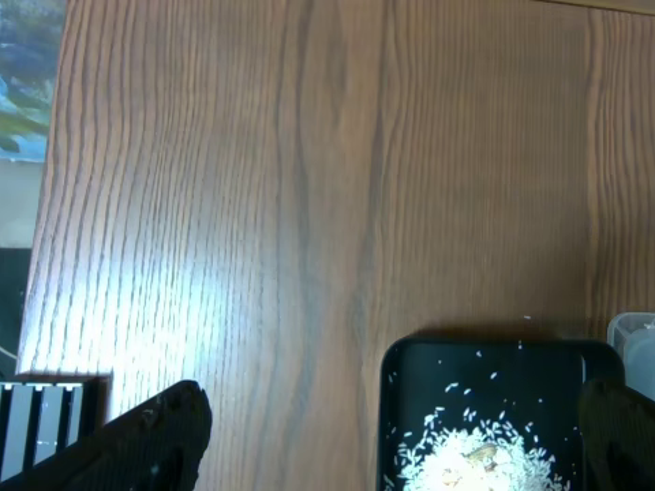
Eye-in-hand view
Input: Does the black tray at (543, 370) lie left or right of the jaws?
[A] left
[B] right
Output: B
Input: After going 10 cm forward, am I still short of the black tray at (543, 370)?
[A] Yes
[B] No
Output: A
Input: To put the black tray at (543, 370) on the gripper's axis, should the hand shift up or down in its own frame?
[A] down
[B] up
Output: A
